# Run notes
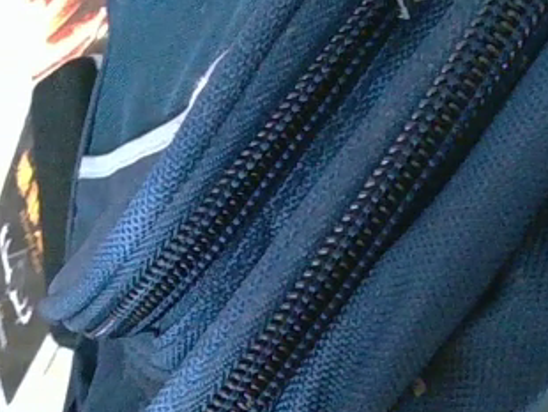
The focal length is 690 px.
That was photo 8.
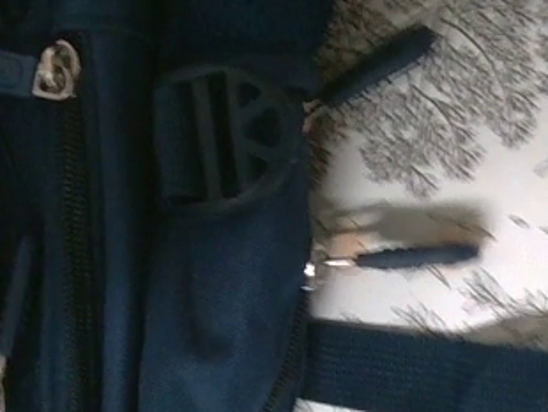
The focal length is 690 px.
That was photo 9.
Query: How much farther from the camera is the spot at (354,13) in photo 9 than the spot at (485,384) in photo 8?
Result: 104 mm
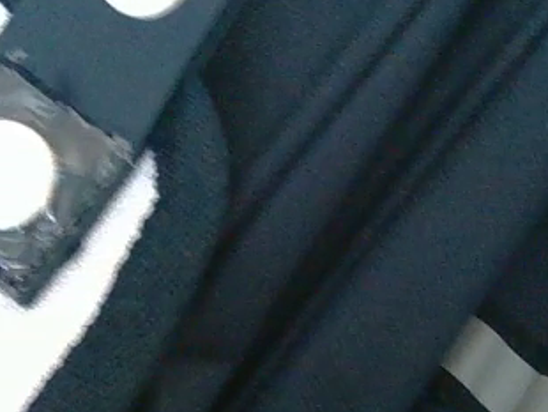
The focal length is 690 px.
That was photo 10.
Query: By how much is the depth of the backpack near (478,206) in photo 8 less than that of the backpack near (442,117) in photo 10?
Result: 28 mm
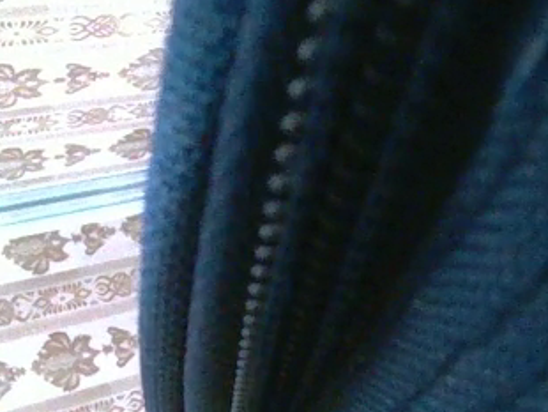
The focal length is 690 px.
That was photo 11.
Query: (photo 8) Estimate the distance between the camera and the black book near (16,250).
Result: 552 mm
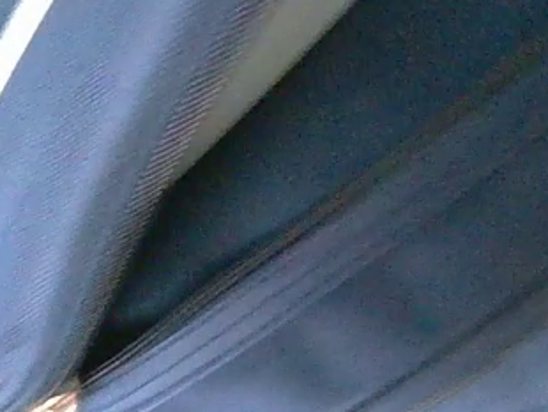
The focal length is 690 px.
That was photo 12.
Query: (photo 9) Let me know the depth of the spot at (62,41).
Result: 159 mm
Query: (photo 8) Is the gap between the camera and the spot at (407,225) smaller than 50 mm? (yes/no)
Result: no
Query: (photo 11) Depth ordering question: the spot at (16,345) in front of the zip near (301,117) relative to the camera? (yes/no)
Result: no
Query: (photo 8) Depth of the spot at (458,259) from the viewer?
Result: 81 mm
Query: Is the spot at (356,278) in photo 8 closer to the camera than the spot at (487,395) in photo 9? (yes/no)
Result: yes
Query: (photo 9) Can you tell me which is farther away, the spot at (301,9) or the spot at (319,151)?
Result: the spot at (319,151)
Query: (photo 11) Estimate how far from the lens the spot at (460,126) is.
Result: 60 mm
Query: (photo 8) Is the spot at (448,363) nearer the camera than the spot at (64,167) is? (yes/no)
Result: yes
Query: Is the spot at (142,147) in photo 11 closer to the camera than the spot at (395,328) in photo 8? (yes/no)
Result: no
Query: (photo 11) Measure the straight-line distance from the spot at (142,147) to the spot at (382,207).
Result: 754 mm
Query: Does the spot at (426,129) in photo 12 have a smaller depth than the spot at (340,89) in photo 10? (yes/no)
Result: no
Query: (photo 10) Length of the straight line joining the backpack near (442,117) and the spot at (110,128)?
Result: 51 mm
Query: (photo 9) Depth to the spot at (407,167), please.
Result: 181 mm
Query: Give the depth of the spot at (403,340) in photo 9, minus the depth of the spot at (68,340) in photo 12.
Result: 40 mm
